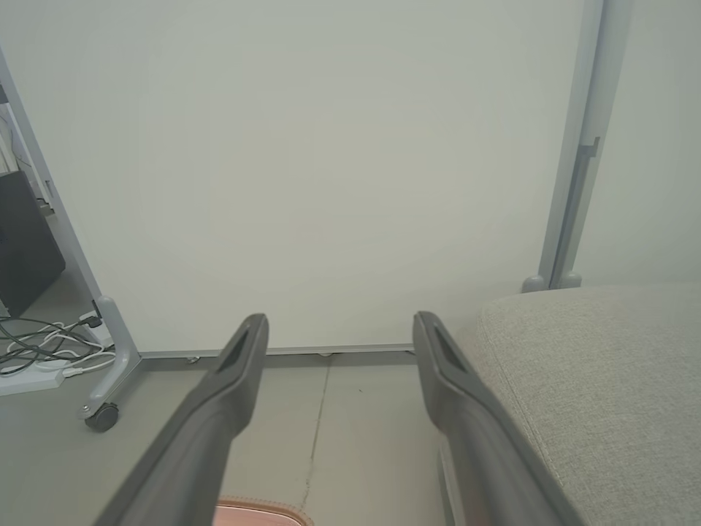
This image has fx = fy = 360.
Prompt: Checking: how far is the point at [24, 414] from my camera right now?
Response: Along the camera's viewing axis, the point at [24, 414] is 79.4 cm out.

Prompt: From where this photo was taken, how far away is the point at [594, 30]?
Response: The depth of the point at [594, 30] is 56.4 cm.

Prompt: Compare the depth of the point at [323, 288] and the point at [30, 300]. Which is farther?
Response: For the point at [323, 288] versus the point at [30, 300], the deeper object is the point at [30, 300].

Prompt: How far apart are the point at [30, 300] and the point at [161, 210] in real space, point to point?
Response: A string stretched from the point at [30, 300] to the point at [161, 210] would measure 109.8 cm.

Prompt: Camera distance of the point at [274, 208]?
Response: The point at [274, 208] sits 69.4 cm from the camera.

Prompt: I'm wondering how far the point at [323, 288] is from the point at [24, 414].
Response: Taking depth into account, the point at [24, 414] and the point at [323, 288] are 77.3 cm apart.

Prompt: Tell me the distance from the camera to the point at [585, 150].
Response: The distance from the camera to the point at [585, 150] is 64.4 cm.

